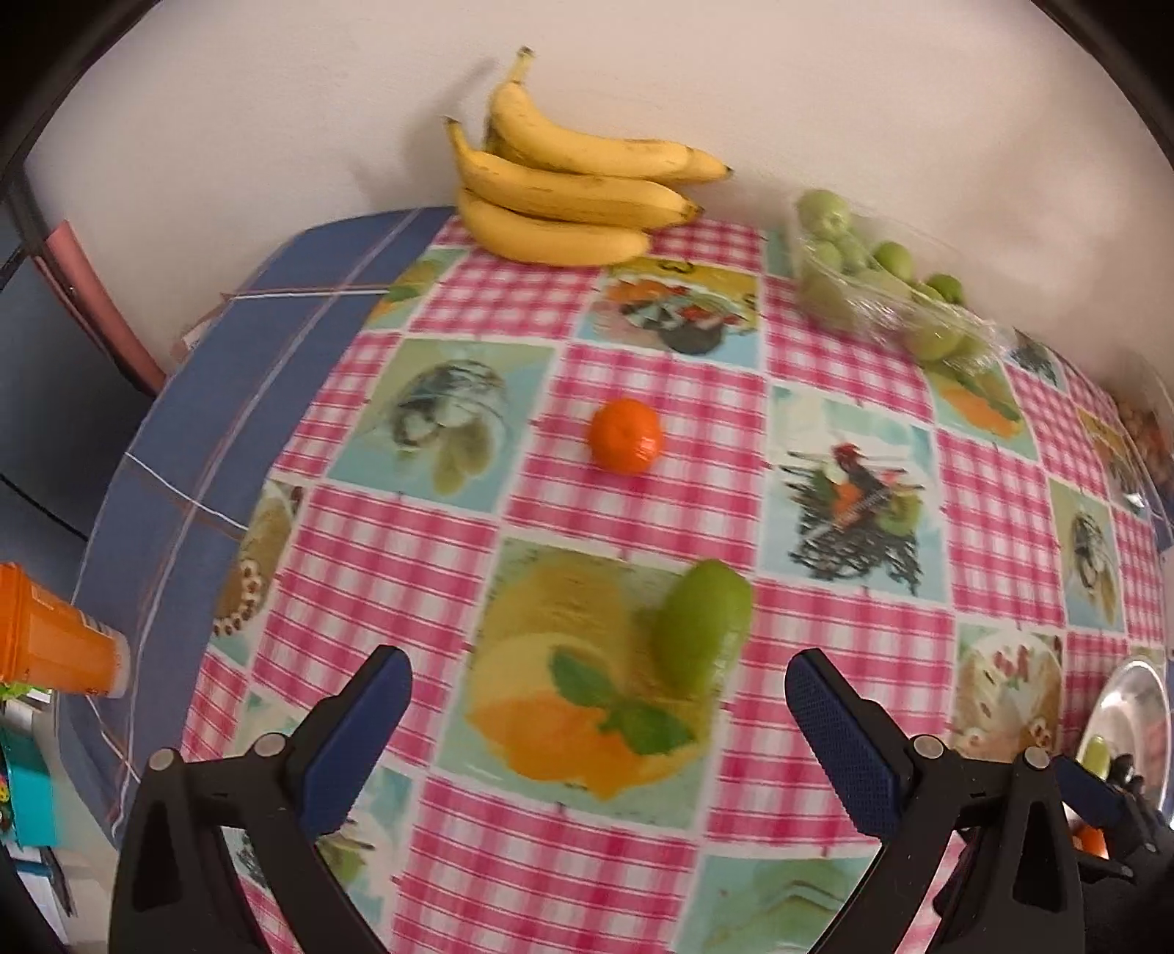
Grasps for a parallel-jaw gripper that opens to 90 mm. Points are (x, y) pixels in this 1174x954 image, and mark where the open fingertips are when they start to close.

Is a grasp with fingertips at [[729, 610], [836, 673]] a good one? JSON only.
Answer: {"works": false, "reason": "finger_hits_object"}

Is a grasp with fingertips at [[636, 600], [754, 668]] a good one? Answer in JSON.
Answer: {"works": true}

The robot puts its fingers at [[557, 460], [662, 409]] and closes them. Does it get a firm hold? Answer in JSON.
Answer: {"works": true}

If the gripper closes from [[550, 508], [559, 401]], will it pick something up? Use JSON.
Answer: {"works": false, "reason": "misses"}

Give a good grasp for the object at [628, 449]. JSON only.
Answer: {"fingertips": [[568, 449], [681, 451]]}

